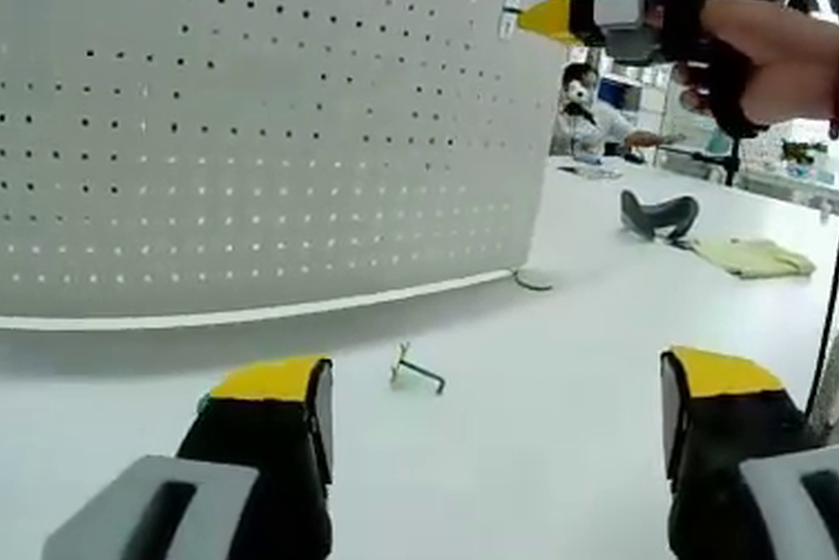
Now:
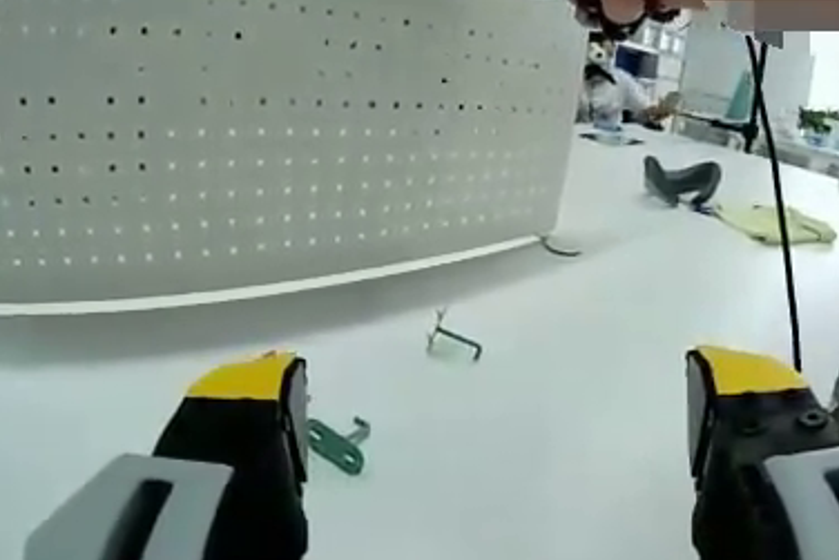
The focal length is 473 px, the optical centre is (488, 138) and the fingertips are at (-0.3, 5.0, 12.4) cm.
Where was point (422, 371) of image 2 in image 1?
[388, 403]
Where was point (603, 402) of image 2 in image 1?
[570, 435]
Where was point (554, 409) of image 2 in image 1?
[520, 442]
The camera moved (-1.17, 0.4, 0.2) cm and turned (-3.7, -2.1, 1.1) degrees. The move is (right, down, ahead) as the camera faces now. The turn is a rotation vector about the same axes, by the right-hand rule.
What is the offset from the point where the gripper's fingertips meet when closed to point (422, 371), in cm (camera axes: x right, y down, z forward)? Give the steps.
Same point in image 1: (388, 403)
Lens distortion: too large to triangulate
Estimated depth ≈ 32.9 cm
Right of the camera ≈ -5.0 cm
Down from the camera ≈ 17.9 cm
From the fingertips = (right, down, depth) - fingertips = (-5.0, 17.9, 32.9) - (-0.3, 5.0, 12.4) = (-4.7, 12.9, 20.5) cm
Is that point where the fingertips would close? no
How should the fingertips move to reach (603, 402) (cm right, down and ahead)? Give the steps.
Same point in image 1: (570, 435)
Lens distortion: too large to triangulate
Estimated depth ≈ 31.2 cm
Right of the camera ≈ 8.7 cm
Down from the camera ≈ 20.1 cm
From the fingertips = (right, down, depth) - fingertips = (8.7, 20.1, 31.2) - (-0.3, 5.0, 12.4) = (9.0, 15.1, 18.8) cm
Is that point where the fingertips would close? no
